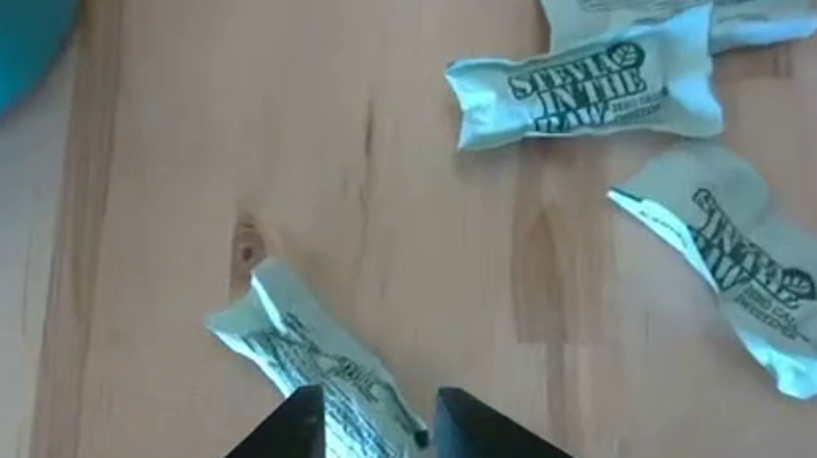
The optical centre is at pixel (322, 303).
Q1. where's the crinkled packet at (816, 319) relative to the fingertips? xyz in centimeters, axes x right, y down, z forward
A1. (9.3, -1.6, 2.5)

